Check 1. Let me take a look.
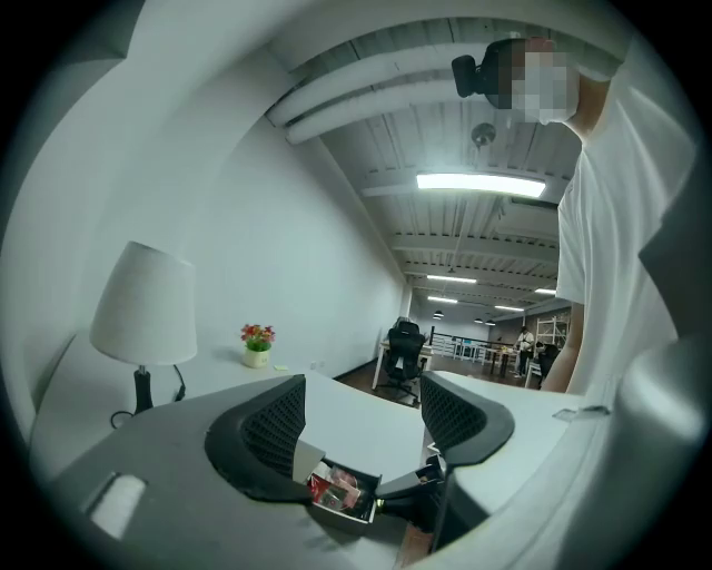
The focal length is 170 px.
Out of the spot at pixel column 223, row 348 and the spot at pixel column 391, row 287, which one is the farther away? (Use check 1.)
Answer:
the spot at pixel column 391, row 287
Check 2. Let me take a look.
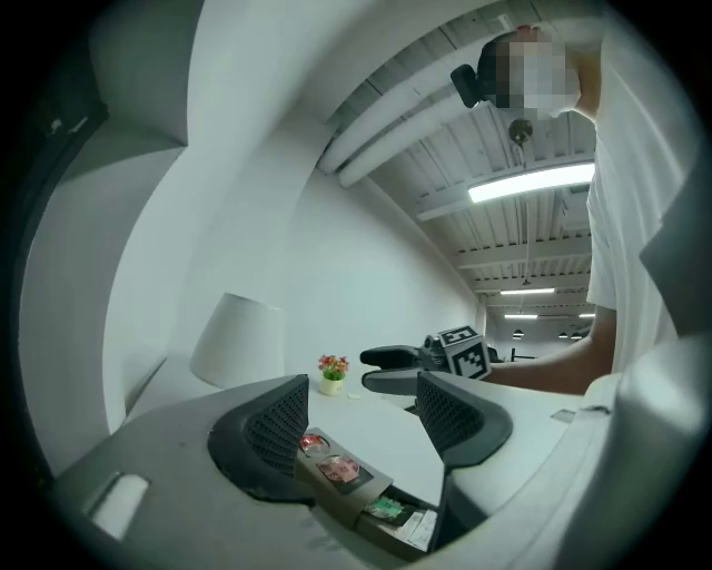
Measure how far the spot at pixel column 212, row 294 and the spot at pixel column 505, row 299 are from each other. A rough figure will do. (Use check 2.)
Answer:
551 cm
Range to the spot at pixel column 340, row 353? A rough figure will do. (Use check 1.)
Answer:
233 cm
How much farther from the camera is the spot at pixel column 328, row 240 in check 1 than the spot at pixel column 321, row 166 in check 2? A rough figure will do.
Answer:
51 cm
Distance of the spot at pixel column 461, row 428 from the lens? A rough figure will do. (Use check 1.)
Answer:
6 cm
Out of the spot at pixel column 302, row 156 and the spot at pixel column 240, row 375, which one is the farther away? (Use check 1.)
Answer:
the spot at pixel column 302, row 156
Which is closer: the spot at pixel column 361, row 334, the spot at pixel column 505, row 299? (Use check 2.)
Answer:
the spot at pixel column 361, row 334
